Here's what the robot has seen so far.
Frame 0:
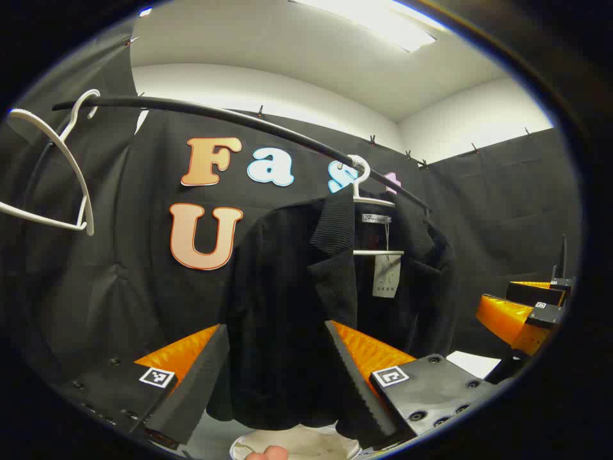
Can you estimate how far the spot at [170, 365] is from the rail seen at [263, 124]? It comes to 296 mm.
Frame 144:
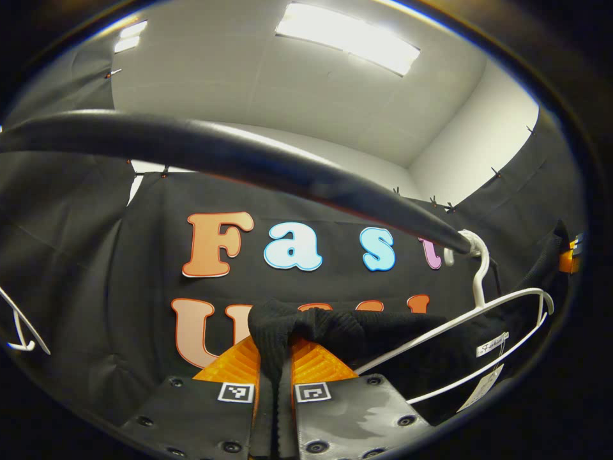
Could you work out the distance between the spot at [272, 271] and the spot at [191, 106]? 1835 mm or so.
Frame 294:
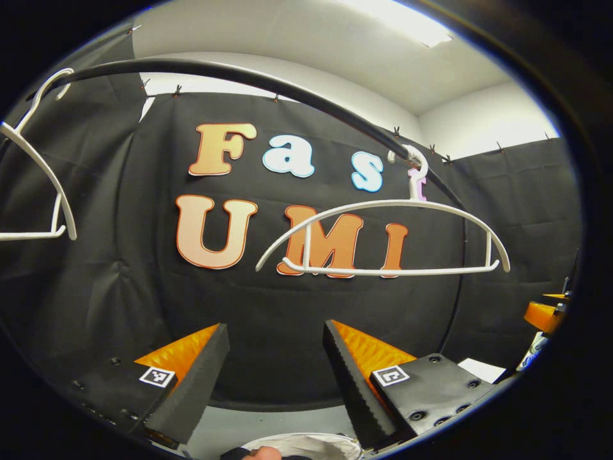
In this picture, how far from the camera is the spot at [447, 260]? About 967 mm.
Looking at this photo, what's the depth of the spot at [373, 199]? 908 mm or so.
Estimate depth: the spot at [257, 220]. Roughly 765 mm from the viewpoint.
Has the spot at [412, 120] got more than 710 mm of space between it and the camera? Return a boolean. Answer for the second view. true
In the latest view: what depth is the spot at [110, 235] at 513 mm.
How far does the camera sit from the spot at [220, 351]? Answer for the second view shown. The camera is 518 mm from the spot at [220, 351].
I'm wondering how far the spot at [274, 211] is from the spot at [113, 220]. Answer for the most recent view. About 678 mm, straight-line.
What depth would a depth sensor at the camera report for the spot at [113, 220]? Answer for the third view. Looks like 531 mm.
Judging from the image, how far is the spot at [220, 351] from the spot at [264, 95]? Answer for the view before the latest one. About 2011 mm apart.
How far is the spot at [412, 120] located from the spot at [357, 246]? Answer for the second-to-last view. Best guess: 1911 mm.
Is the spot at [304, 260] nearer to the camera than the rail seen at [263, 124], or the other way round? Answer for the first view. The rail seen at [263, 124] is closer.
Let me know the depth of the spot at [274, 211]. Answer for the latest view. I'd say 787 mm.
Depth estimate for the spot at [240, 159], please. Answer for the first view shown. Somewhere near 877 mm.
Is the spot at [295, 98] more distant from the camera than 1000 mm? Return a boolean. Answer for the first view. true
